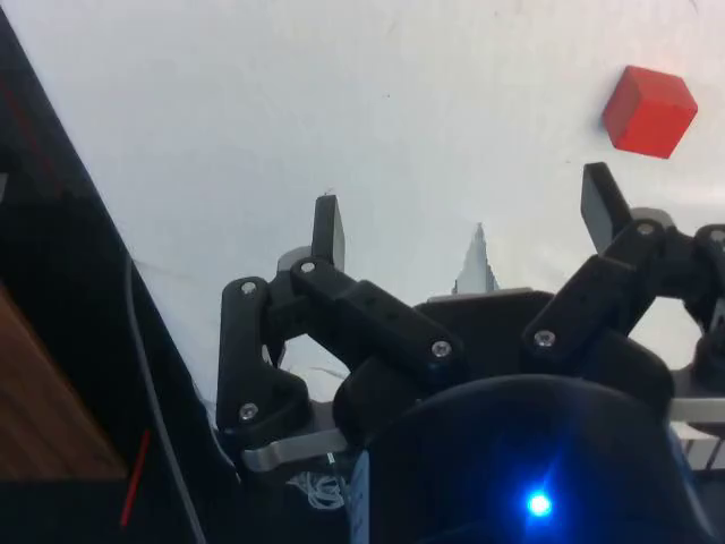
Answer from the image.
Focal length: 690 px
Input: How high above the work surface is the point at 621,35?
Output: 0.0 centimetres.
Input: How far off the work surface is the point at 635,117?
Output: 5.0 centimetres.
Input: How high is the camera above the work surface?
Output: 52.4 centimetres.
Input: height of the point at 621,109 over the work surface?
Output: 2.7 centimetres.
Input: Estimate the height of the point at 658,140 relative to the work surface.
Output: 5.0 centimetres.
